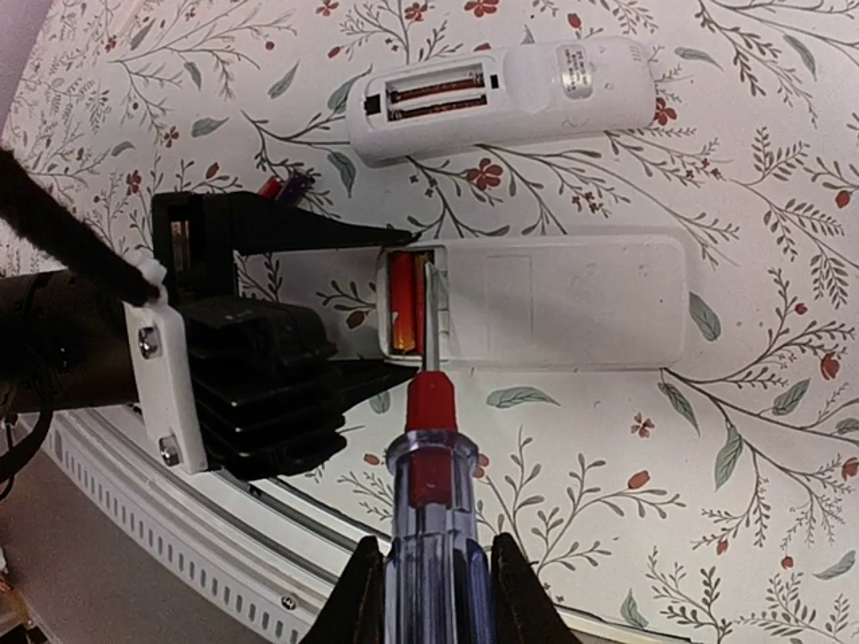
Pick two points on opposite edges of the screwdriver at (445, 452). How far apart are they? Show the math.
Actual span ≈ 2.3 cm
Edge pixels: (388, 452), (477, 452)
Apparent span = 477 - 388 = 89 px
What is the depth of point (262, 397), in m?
0.08
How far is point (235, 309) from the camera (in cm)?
8.7
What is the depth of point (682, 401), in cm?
17.8
